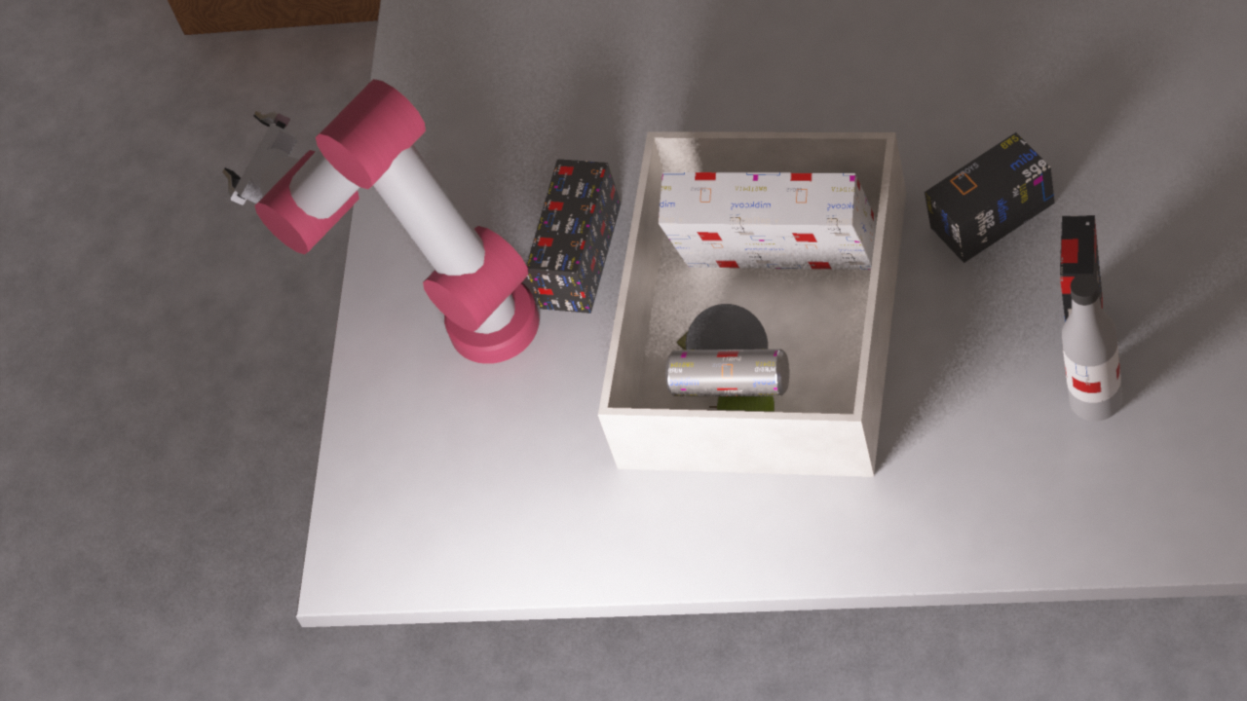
Give the depth of the box @ (768, 220) relative to the camera. Tell me briefly. Answer: 3.34 metres.
So how far is the bottle @ (1091, 353) from the box @ (768, 220)? Tell me briefly. Answer: I get 0.41 metres.
What's the range from the camera to point (738, 422)? Tell me briefly. Answer: 3.27 metres or so.
How far into the scene is point (124, 333), counting from the camera? Tell me briefly. Answer: I'd say 4.83 metres.
I want the one farther from the camera, the bottle @ (1091, 353) or point (507, 49). Tell me briefly. Answer: Point (507, 49) is more distant.
Can you tell how far point (929, 273) is from the camera? Tell me briefly. Answer: Depth: 3.46 metres.
In this image, is point (431, 508) over 1.8 metres away from the camera? Answer: yes
Is point (511, 673) located more distant from the camera compared to point (71, 148)? Answer: no
